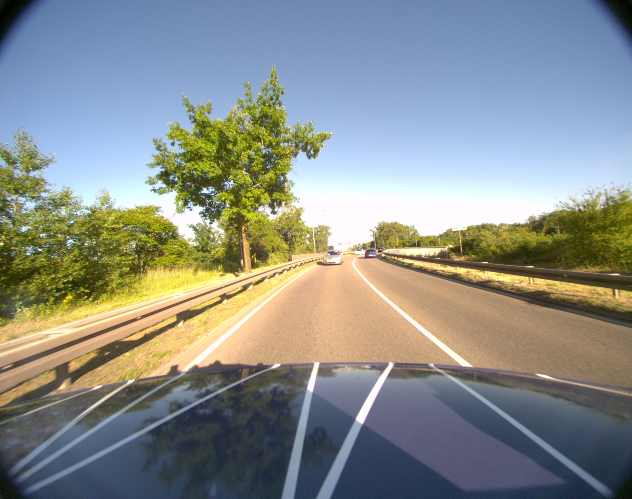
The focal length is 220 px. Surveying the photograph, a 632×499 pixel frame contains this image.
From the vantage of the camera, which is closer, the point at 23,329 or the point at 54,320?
the point at 23,329

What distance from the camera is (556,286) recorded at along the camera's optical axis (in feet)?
18.9

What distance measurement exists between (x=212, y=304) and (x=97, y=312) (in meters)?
5.55

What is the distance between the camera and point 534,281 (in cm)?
635

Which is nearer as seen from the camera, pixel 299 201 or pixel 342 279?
pixel 342 279

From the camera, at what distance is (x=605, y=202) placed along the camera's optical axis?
7743mm

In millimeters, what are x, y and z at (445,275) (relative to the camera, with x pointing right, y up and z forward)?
(6220, -1159, 10806)

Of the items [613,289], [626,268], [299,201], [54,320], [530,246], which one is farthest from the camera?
[299,201]

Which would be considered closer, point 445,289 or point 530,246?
point 445,289

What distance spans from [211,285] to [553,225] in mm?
16344

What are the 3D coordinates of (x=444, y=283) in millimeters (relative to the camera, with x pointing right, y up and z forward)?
(5382, -1352, 9405)

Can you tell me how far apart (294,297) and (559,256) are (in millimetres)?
10905

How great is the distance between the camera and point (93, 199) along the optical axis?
10.6m

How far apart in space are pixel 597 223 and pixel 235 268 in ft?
59.7

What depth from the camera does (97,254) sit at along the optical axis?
1068cm

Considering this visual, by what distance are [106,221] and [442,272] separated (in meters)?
16.9

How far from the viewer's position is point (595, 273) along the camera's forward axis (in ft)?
26.4

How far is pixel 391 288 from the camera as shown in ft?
29.5

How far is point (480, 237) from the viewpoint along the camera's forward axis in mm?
15366

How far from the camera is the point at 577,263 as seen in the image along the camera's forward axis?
28.9 ft

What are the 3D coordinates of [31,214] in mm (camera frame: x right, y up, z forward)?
(-9377, 1237, 7292)

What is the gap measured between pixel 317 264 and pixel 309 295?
15.2 metres

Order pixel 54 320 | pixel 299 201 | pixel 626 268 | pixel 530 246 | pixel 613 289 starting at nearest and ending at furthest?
pixel 613 289 < pixel 54 320 < pixel 626 268 < pixel 530 246 < pixel 299 201
